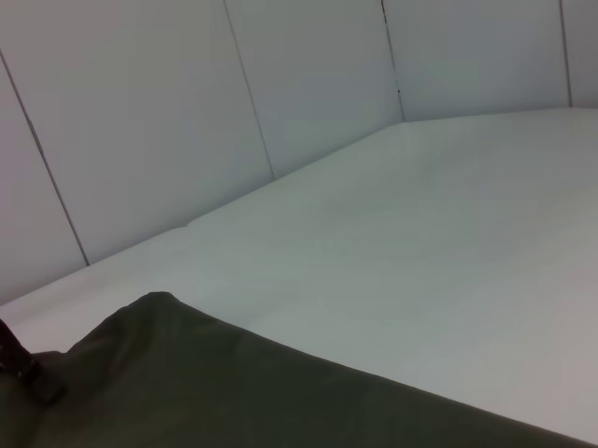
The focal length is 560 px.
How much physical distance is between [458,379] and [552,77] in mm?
809

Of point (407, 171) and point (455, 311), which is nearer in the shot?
point (455, 311)

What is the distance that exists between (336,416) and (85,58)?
27.95 inches

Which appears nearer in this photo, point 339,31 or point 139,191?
point 139,191

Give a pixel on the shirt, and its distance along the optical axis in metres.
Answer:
(233, 391), 0.440 metres

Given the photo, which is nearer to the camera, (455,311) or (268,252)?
(455,311)

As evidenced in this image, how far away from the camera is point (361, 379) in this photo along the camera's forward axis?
1.337 ft

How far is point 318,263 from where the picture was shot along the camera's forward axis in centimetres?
64.8

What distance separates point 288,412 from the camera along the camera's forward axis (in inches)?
15.54

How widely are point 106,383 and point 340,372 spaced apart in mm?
219

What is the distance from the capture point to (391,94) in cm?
129.8

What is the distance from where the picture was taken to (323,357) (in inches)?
17.97

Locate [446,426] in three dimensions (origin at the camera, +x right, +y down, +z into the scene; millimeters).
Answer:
(85, 120, 341)

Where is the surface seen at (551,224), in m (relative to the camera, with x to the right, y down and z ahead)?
(0.254, -0.001, 0.587)

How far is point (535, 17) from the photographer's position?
39.47 inches

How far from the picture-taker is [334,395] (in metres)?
0.398

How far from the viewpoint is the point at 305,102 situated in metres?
1.150

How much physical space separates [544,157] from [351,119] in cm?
50.9
